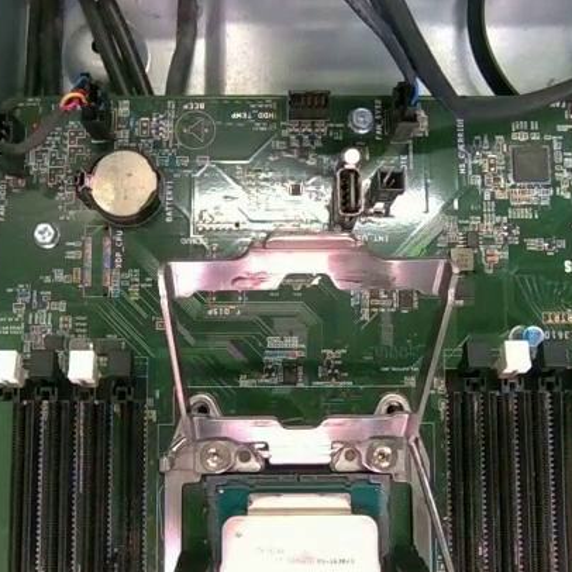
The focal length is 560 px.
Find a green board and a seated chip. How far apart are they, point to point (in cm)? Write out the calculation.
Green board: at (499, 193), depth ~ 16.9 cm
Seated chip: at (530, 159), depth ~ 16.9 cm
Difference in the image plane ~ 1.4 cm
Depth difference = 16.9 - 16.9 = 0.0 cm
Total distance = sqrt(difference in the image plane**2 + depth difference**2) = sqrt(1.4**2 + 0.0**2) = 1.4 cm
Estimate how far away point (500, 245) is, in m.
0.167
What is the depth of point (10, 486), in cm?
15.7
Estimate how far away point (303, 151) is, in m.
0.169
